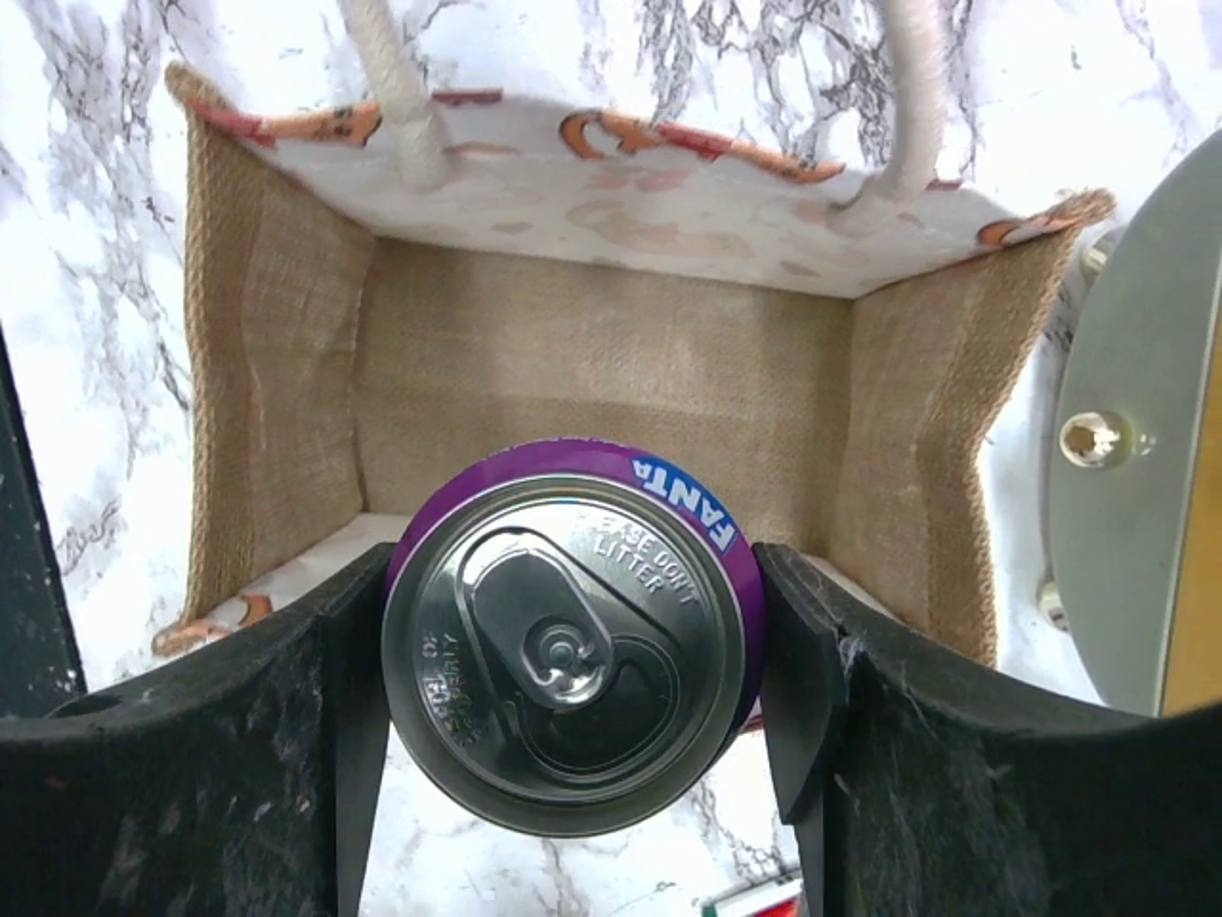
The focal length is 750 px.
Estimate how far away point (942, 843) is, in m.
0.066
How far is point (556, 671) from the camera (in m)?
0.110
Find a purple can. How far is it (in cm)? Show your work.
Location: (575, 635)
Edges: (573, 440), (573, 835)
Size in the image = 835 − 440 = 395 px
Real size ≈ 6.0 cm
Distance from the camera = focal length × real size ÷ size in the image = 750 × 6.0 ÷ 395 = 11.4 cm
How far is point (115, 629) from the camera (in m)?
0.336
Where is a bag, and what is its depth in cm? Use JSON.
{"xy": [443, 277], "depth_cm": 31.7}
